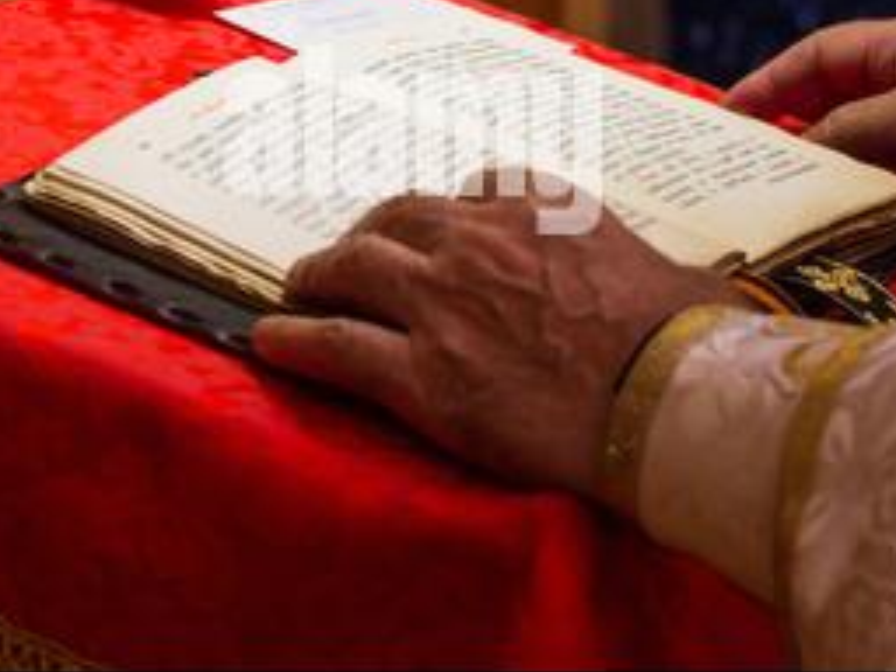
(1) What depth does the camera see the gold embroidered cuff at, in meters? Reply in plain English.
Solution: From where the picture was taken, the gold embroidered cuff is about 1.27 meters away.
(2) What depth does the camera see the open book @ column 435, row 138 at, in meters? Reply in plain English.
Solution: From where the picture was taken, the open book @ column 435, row 138 is about 1.49 meters away.
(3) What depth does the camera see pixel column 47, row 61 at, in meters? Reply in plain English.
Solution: From where the picture was taken, pixel column 47, row 61 is about 1.68 meters away.
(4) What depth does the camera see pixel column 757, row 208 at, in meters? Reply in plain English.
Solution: From where the picture was taken, pixel column 757, row 208 is about 1.45 meters away.
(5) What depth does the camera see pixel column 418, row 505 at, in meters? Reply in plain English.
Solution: From where the picture was taken, pixel column 418, row 505 is about 1.25 meters away.
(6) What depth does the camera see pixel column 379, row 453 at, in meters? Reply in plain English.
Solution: From where the picture was taken, pixel column 379, row 453 is about 1.28 meters away.
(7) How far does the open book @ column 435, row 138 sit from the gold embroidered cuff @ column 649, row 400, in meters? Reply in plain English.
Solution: distance from the gold embroidered cuff @ column 649, row 400 to the open book @ column 435, row 138 is roughly 0.25 meters
